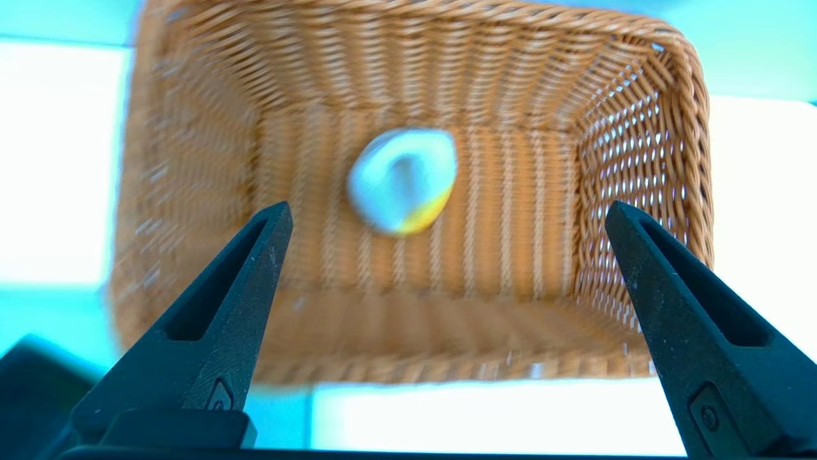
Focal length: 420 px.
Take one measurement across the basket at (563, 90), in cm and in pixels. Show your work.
Actual size ≈ 29.4 cm
Edges: (120, 192), (710, 192)
Size in pixels = 710 - 120 = 590 px
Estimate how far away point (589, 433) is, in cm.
28.8
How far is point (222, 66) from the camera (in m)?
0.234
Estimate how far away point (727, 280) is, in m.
0.313
